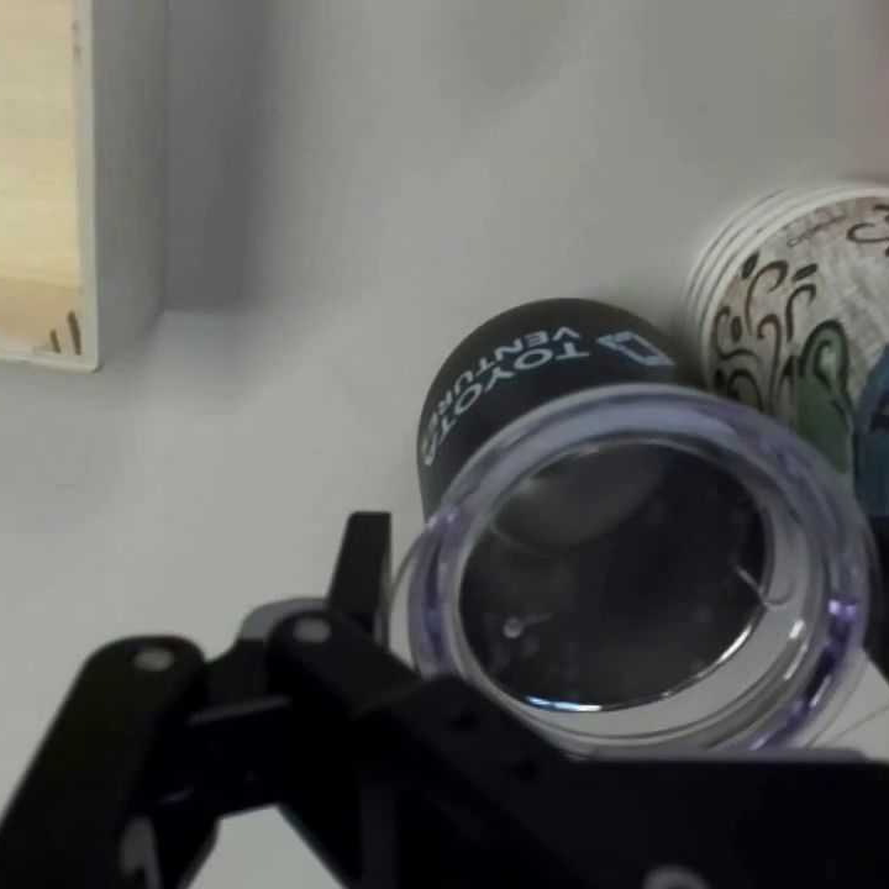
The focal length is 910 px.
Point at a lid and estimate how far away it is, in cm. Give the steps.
Location: (635, 578)
Edges: (460, 472), (846, 680)
Span in the image = sqrt((846 - 460)^2 + (680 - 472)^2) = 438 px
Real span: about 7.8 cm
Depth = focal length * real span / span in the image = 910 * 7.8 / 438 = 16.2 cm
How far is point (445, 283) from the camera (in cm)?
29.3
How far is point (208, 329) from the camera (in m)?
0.298
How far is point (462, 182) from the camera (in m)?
0.280
